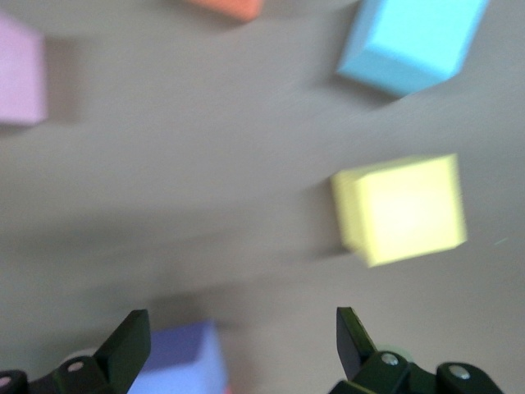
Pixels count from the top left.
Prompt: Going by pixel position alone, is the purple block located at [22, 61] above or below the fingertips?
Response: Above

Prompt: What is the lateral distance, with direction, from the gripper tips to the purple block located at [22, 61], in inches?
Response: 6.4 left

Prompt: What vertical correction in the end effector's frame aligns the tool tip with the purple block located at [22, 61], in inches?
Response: 5.9 up

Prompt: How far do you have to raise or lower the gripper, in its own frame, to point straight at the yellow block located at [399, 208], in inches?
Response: 1.9 up

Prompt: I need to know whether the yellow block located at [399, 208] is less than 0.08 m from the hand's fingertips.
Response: No

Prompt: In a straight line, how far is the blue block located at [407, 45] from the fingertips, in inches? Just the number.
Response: 7.2

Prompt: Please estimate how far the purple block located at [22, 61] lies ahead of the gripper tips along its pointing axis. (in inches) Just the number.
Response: 3.2

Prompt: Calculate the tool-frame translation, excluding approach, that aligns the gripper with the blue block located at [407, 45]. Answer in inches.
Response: 3.8 right / 5.8 up

